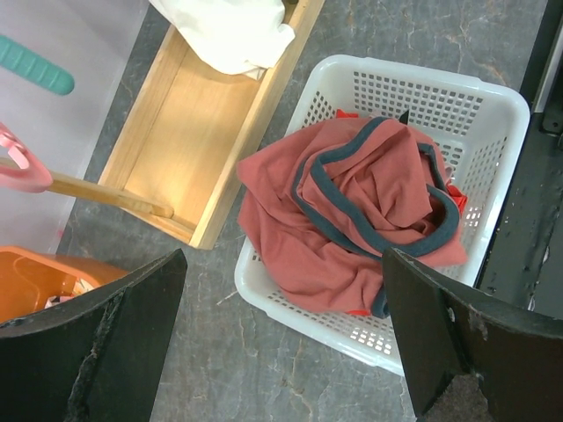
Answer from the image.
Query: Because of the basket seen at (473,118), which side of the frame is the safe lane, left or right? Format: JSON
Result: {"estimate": "left"}
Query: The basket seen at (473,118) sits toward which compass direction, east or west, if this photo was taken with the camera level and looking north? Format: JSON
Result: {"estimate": "east"}
